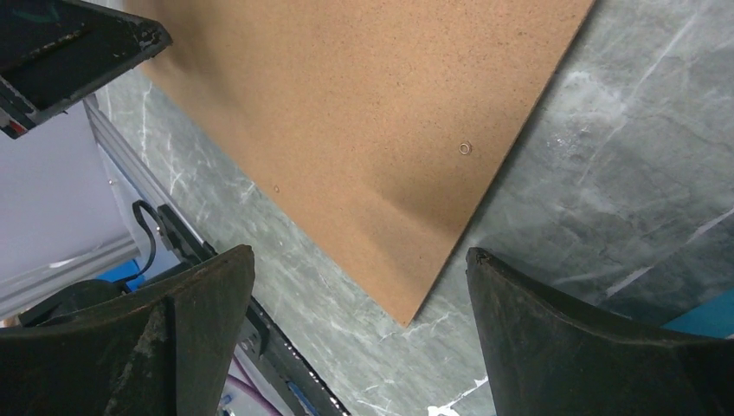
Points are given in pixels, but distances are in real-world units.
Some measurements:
Q1. How far are the spot at [412, 198] and the spot at [487, 263] from each other?
A1. approx. 4.6 cm

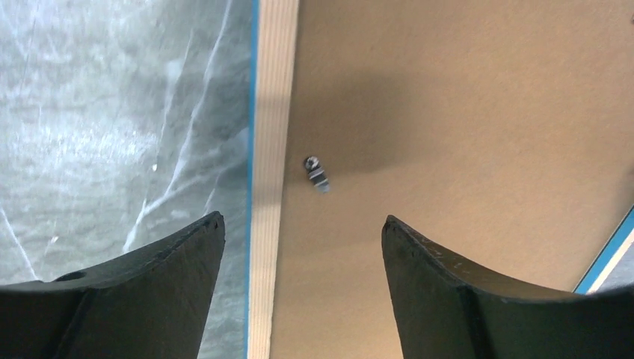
Q2. How far are the spot at [556, 129] and the spot at [241, 66] from each other?
A2. approx. 19.9 cm

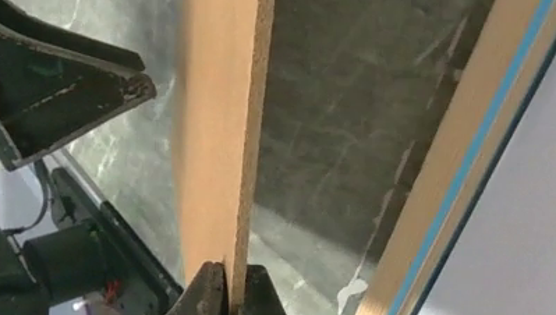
Q3. How far are the spot at [527, 109] and the spot at [427, 219] from each other?
A3. approx. 5.9 cm

